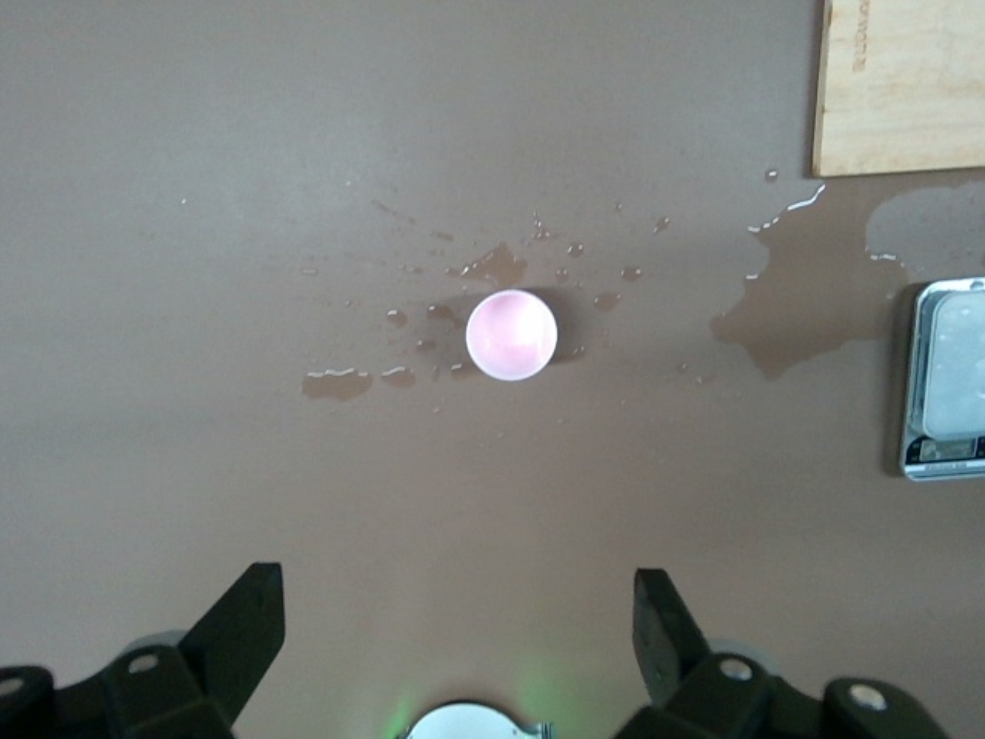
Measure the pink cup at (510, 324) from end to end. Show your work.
Actual size ≈ 8.3 cm
Edges: (510, 290), (510, 381)
Apparent size = 381 - 290 = 91 px
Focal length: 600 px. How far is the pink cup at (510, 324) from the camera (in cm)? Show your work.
Distance from the camera = focal length * actual size / apparent size = 600 * 8.3 / 91 = 54.7 cm
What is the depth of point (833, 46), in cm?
50.9
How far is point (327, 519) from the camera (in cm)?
65.2
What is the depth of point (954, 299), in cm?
53.7
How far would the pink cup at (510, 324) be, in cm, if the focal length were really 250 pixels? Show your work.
Distance from the camera = focal length * actual size / apparent size = 250 * 8.3 / 91 = 22.8 cm
